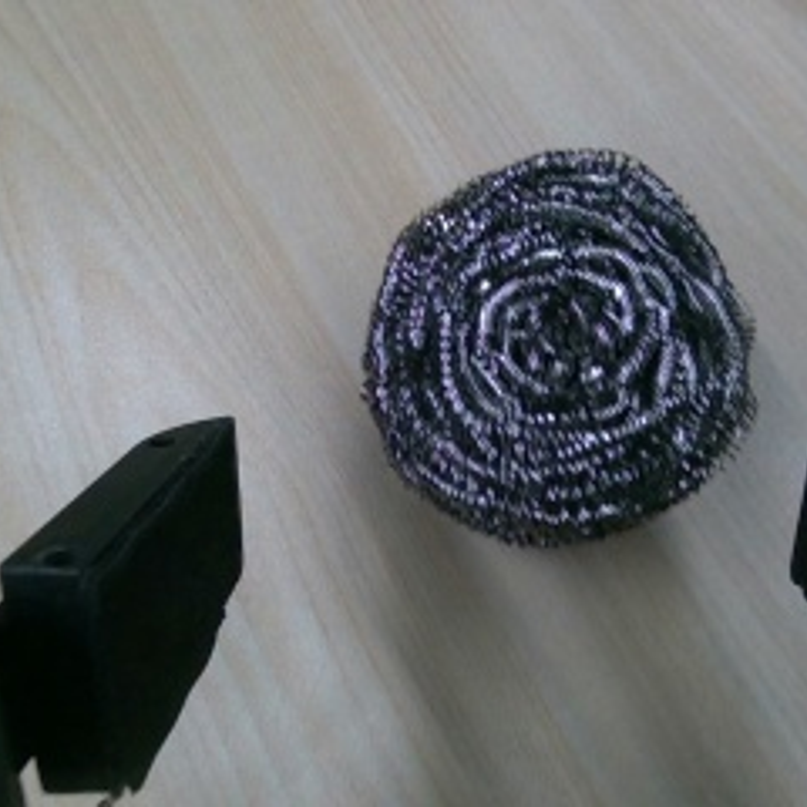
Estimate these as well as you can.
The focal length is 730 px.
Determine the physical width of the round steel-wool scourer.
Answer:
roughly 0.05 meters
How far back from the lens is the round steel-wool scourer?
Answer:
Somewhere near 0.10 meters.
